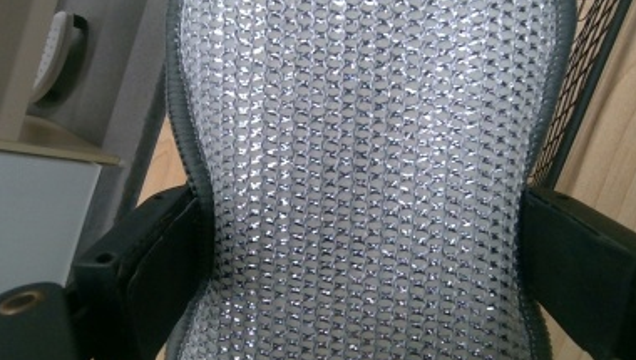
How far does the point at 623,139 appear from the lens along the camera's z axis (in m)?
0.19

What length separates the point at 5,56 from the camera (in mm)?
990

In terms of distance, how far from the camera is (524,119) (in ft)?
0.26

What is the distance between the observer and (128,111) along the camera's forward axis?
1.26m

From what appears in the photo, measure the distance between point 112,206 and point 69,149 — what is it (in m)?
0.24

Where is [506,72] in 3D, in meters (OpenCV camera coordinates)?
(0.039, -0.022, 0.076)

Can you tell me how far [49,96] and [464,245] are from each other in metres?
1.87

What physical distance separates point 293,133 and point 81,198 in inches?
53.74

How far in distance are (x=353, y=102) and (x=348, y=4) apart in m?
0.02

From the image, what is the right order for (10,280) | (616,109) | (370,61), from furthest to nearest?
(10,280)
(616,109)
(370,61)

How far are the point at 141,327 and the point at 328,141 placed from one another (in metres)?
0.05

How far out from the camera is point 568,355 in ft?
0.64

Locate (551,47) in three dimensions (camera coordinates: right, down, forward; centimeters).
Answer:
(4.9, -2.8, 7.7)

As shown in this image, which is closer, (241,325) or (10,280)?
(241,325)

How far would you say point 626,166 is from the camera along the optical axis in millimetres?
190

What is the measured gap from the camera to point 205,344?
0.270 ft

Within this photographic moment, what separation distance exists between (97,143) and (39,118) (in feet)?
1.38

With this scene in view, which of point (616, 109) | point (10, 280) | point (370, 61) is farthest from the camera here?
point (10, 280)

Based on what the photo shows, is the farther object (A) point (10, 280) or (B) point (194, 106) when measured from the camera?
(A) point (10, 280)

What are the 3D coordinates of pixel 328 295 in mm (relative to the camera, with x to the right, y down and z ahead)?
(2, 26, 80)

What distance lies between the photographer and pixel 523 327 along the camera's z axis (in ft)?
0.27

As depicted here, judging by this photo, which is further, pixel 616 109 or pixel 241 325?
pixel 616 109

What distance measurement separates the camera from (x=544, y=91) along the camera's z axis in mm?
78
